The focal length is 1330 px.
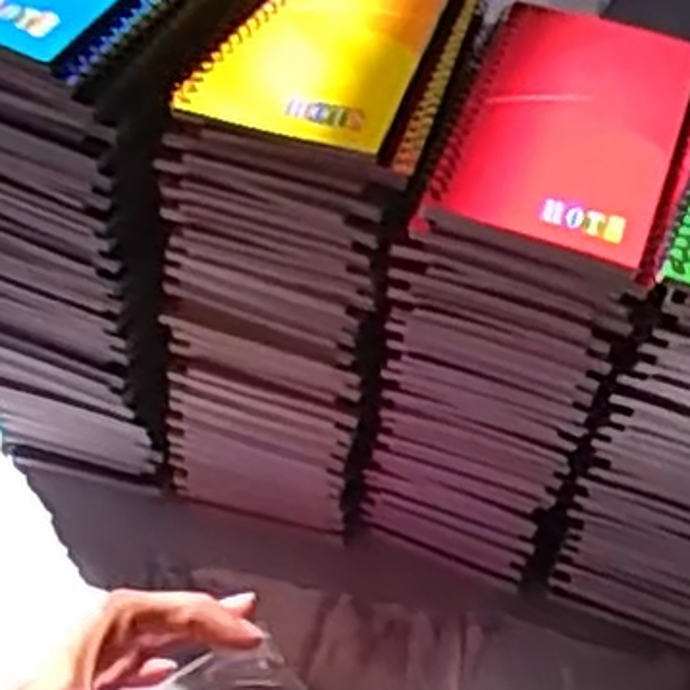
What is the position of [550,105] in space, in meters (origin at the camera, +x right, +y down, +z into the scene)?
(0.080, -0.092, 0.522)

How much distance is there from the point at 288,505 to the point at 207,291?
0.131 m

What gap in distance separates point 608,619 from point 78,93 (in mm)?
345

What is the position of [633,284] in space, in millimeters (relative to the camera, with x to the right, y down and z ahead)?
(103, -22, 474)

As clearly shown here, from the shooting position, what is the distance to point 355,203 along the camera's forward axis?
50.3cm

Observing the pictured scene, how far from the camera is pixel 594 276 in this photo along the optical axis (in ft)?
1.563

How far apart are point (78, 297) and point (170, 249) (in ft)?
0.182

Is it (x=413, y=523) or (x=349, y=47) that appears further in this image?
(x=413, y=523)

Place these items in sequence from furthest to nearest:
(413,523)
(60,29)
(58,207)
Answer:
(413,523)
(58,207)
(60,29)

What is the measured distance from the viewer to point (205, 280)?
0.557m

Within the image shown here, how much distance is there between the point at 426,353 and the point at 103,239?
13.9 cm

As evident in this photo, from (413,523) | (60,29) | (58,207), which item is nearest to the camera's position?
(60,29)

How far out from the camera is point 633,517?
57.9 centimetres

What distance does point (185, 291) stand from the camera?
566 mm

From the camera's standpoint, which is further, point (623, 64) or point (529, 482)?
point (529, 482)

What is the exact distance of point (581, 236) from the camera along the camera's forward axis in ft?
1.557

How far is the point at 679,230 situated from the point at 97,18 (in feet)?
0.723

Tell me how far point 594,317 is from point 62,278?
22.9 centimetres

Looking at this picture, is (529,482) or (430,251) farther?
(529,482)

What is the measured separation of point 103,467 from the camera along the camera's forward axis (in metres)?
0.671

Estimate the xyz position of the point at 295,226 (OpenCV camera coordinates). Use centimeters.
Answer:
(-1.9, -4.5, 52.0)

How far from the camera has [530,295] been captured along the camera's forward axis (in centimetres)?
49.4

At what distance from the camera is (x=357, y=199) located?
50.3 centimetres
